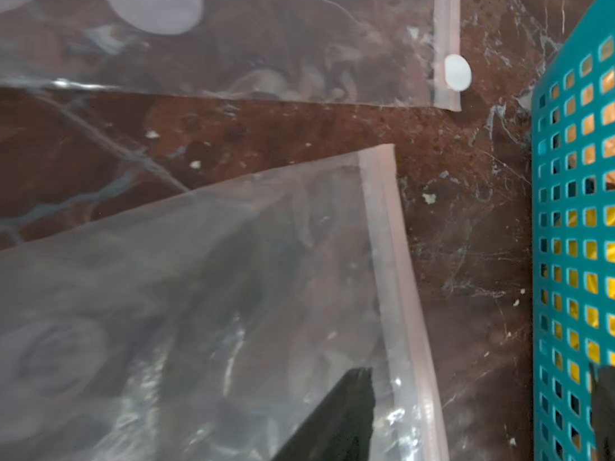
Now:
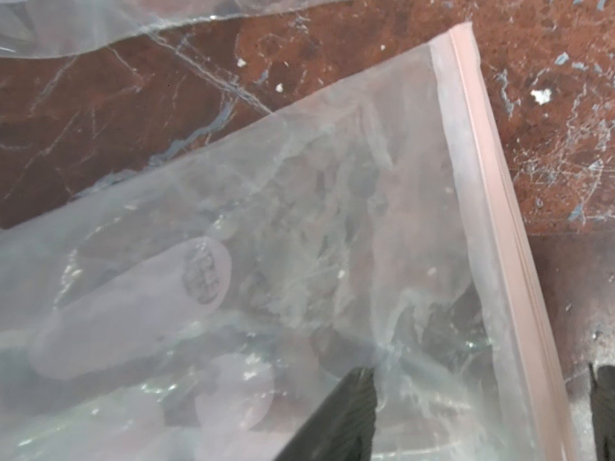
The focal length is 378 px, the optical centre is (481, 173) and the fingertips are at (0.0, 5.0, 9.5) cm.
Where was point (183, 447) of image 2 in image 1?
out of view
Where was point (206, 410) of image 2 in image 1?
out of view
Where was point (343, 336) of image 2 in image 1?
[234, 406]
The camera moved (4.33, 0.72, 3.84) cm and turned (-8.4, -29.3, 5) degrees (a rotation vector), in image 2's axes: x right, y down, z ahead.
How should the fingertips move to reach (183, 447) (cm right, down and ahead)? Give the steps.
In image 1: out of view, so can't triangulate
Estimated depth ≈ 11.8 cm
Right of the camera ≈ -9.4 cm
Down from the camera ≈ 8.1 cm
From the fingertips = (right, down, depth) - fingertips = (-9.4, 8.1, 11.8) - (0.0, 5.0, 9.5) = (-9.4, 3.1, 2.3) cm
Is that point where the fingertips would close? no
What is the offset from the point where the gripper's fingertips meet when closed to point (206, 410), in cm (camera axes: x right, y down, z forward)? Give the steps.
In image 1: out of view, so can't triangulate
Estimated depth ≈ 11.8 cm
Right of the camera ≈ -8.7 cm
Down from the camera ≈ 7.0 cm
From the fingertips = (right, down, depth) - fingertips = (-8.7, 7.0, 11.8) - (0.0, 5.0, 9.5) = (-8.7, 2.0, 2.3) cm
Is that point where the fingertips would close? no
